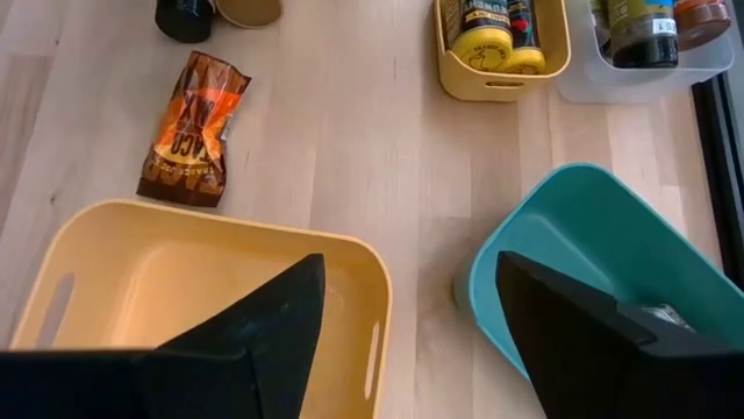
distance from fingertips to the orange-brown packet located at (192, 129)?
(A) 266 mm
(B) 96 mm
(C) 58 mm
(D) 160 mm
A
